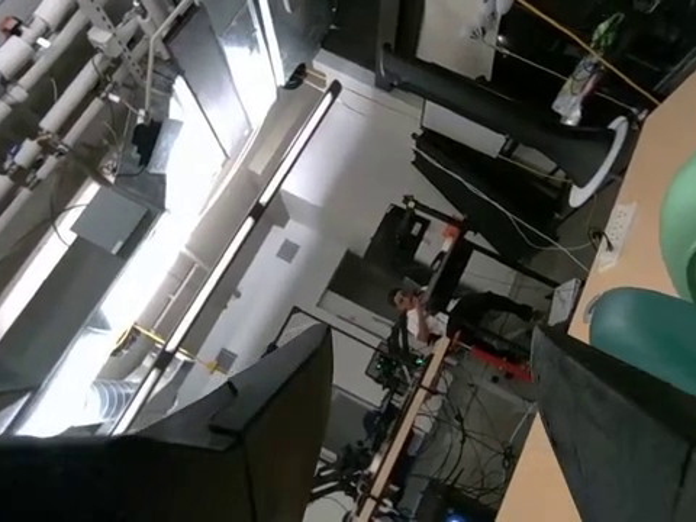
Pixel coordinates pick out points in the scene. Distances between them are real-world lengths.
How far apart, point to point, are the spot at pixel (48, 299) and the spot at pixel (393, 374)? 236 cm.
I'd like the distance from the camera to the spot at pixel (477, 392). 344 cm.
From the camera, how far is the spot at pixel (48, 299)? 310 cm.
